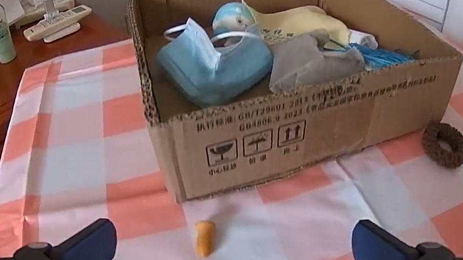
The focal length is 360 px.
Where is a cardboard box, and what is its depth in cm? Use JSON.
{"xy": [261, 138], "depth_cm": 22.9}
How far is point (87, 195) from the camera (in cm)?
25.9
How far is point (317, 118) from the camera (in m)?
0.23
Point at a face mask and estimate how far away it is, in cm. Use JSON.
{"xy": [209, 76], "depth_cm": 27.7}
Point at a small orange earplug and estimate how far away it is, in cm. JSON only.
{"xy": [204, 228], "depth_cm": 22.6}
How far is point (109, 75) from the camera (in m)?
0.38
